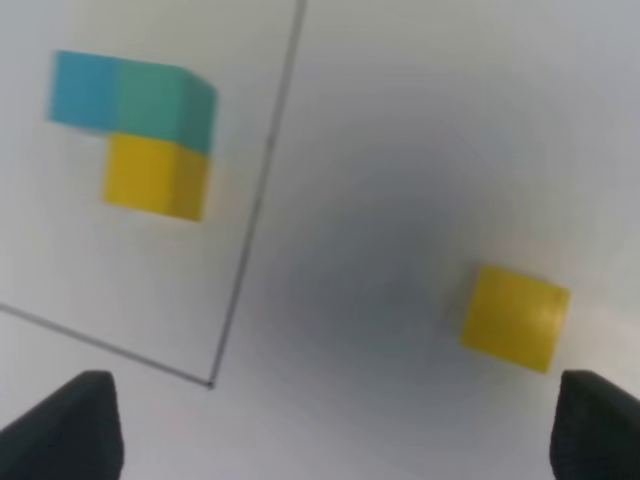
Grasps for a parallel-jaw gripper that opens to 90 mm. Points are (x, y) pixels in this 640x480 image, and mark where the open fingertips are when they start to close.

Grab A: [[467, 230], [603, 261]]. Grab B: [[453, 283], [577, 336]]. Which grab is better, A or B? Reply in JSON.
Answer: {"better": "B", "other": "misses"}

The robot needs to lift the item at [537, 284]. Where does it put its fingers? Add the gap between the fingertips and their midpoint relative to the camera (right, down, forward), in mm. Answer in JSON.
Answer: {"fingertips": [[448, 293], [579, 334]], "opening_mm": 63, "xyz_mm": [90, 34, 294]}

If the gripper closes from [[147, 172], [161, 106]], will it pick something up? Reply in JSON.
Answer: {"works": false, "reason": "too_narrow"}

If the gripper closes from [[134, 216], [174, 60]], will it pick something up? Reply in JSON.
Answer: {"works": true}

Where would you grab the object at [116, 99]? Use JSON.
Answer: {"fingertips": [[124, 217], [158, 57]]}

